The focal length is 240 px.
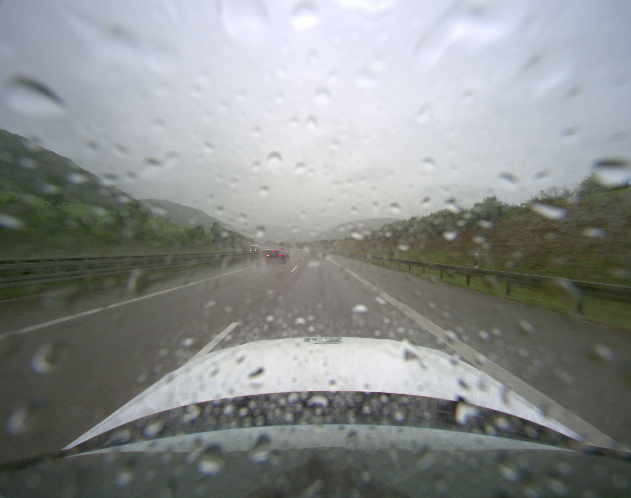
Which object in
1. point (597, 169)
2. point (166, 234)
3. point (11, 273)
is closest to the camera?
point (11, 273)

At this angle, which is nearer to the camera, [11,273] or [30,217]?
[11,273]

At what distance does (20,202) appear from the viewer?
29744 millimetres

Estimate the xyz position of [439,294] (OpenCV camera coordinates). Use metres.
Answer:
(3.85, 1.48, 7.62)

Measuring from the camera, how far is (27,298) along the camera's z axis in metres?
7.90

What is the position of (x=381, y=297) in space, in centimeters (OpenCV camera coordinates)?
(189, 152, 731)

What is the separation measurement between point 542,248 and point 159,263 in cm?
2228

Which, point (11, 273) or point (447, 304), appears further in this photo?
point (11, 273)

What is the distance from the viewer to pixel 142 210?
5387 cm

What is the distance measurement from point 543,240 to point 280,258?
17106 millimetres

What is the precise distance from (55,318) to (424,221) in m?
35.6

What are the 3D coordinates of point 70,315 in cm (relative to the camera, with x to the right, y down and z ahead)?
(-611, 165, 578)

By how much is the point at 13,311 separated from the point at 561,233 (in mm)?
23118

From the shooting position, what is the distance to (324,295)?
25.9ft

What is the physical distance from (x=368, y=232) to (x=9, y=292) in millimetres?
59080

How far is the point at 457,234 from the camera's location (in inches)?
893

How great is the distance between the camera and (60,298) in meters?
8.98

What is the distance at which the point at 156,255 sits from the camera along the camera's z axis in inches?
674

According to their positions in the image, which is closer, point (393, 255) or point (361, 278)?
point (361, 278)

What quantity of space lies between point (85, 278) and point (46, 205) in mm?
41406

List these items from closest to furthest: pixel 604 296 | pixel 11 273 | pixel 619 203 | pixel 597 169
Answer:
pixel 604 296 < pixel 11 273 < pixel 619 203 < pixel 597 169

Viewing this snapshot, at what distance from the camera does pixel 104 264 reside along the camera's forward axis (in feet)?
43.4

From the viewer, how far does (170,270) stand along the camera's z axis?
15907 mm
